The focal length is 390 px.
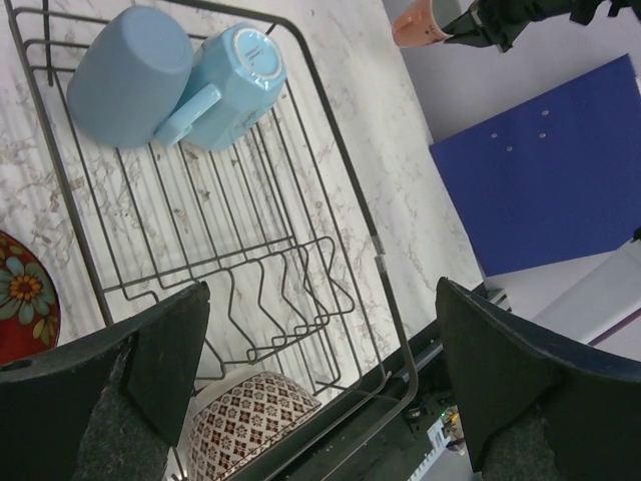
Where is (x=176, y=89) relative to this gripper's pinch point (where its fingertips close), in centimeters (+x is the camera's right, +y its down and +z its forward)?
(-11.2, -13.4, 14.7)

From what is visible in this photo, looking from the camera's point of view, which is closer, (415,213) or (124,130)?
(124,130)

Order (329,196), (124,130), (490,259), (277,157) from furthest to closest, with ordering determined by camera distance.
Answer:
1. (490,259)
2. (329,196)
3. (277,157)
4. (124,130)

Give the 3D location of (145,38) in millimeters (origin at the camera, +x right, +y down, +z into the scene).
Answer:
(-125, -140, 268)

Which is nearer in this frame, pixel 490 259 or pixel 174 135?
pixel 174 135

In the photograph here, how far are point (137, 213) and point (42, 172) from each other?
0.258 feet

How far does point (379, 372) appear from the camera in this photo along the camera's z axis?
524mm

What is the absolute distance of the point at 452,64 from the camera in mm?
769

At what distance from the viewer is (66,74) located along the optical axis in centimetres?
35.2

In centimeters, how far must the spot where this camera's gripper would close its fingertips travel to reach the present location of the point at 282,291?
30.8

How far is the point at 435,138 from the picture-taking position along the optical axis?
0.800m

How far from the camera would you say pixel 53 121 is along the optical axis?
0.336 m

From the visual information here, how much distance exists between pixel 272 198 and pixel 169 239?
138mm

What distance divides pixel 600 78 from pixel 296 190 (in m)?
0.469

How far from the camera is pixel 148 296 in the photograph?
35.5cm

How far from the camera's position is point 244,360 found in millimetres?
402

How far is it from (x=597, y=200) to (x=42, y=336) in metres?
0.733

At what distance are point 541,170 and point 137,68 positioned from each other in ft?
2.024

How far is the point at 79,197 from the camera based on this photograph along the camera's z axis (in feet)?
1.103

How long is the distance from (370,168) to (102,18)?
38.4cm

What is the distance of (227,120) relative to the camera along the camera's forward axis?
352 mm

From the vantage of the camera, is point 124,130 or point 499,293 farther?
point 499,293

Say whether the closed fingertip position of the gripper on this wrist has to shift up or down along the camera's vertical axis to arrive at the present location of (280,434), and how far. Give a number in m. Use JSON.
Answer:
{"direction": "down", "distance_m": 0.117}

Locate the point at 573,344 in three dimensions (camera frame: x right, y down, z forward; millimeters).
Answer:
(55, 23, 86)

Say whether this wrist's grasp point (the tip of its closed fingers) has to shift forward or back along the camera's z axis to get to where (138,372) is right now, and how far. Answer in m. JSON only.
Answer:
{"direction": "back", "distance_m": 0.056}

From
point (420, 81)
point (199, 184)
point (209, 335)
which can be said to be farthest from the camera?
point (420, 81)

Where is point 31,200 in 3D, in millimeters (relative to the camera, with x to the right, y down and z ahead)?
(-238, -33, 313)
